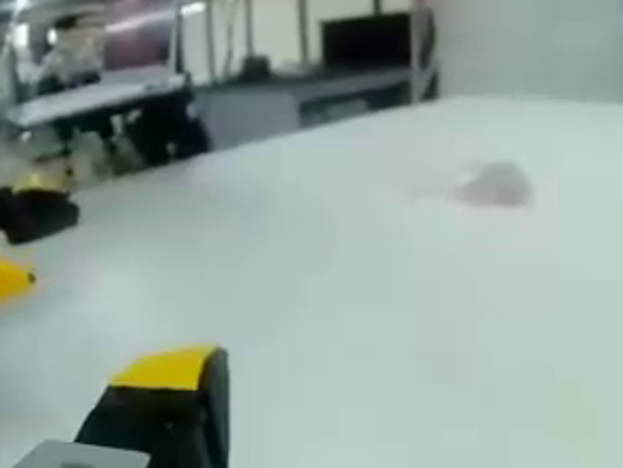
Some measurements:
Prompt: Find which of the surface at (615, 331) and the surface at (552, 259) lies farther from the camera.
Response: The surface at (552, 259)

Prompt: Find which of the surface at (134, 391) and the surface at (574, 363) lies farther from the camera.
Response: The surface at (574, 363)

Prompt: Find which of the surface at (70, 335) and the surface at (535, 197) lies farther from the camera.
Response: The surface at (535, 197)

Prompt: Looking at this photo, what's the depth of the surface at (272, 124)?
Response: Around 2418 mm

